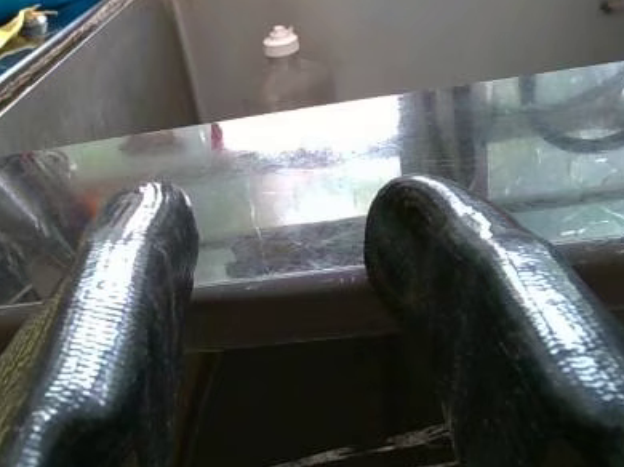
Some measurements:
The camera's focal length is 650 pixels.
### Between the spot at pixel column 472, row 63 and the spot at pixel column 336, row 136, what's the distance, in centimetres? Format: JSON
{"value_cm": 46}

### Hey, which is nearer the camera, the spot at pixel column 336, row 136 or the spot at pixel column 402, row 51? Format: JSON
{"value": "spot at pixel column 336, row 136"}

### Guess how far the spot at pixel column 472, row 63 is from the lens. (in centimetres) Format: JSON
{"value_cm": 59}

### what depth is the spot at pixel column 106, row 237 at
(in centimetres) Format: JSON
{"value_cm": 8}

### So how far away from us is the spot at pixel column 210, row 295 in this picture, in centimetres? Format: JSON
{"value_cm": 12}

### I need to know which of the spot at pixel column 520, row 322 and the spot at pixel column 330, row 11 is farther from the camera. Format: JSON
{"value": "spot at pixel column 330, row 11"}

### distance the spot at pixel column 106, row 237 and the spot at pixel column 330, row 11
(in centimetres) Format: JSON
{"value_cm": 53}

